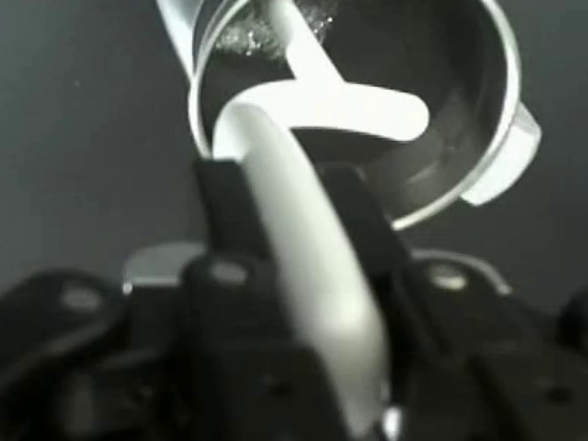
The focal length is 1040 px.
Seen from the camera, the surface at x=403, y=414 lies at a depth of 13.1cm.
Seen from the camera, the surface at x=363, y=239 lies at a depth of 14.8cm.
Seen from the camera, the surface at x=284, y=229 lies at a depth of 14.6cm.
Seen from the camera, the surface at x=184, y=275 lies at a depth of 13.0cm.
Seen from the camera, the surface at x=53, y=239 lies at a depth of 53.9cm.
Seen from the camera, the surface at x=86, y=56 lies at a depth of 49.8cm.
